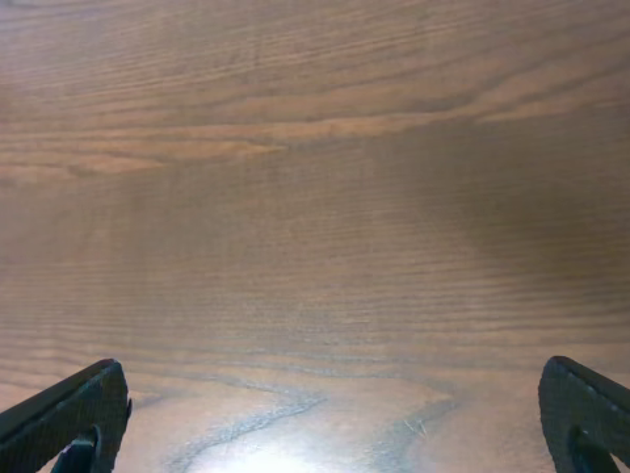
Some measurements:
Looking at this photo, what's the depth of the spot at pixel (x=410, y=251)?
0.279 m

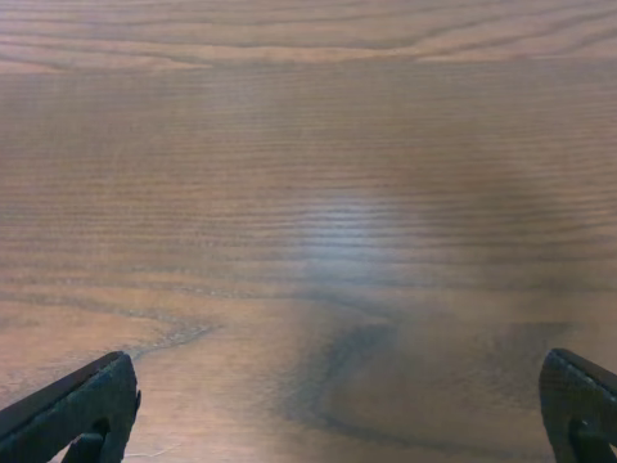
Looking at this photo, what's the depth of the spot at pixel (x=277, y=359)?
0.187 m

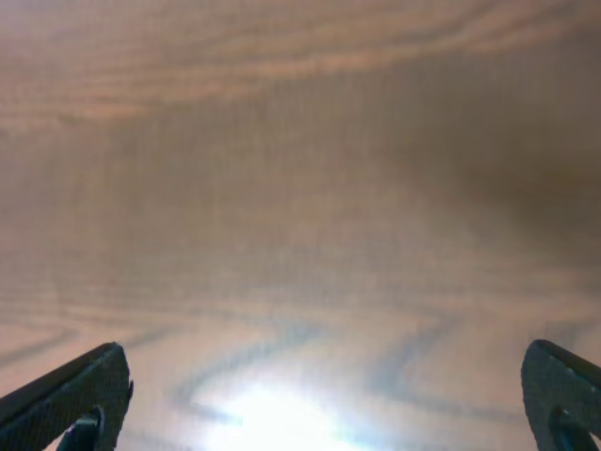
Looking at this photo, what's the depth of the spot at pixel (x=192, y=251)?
0.305 m

